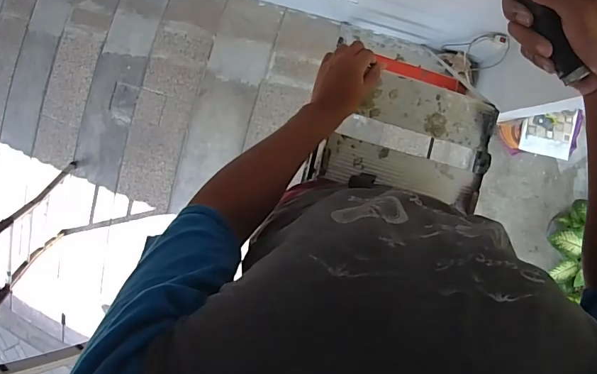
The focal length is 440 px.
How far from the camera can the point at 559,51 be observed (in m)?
0.296

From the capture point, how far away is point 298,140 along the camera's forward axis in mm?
611

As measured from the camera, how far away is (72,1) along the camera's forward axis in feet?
8.685

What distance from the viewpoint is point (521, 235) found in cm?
252.5

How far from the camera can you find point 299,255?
0.295 m

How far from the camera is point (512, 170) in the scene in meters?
2.517

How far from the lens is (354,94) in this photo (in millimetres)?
641

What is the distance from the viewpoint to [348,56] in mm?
653
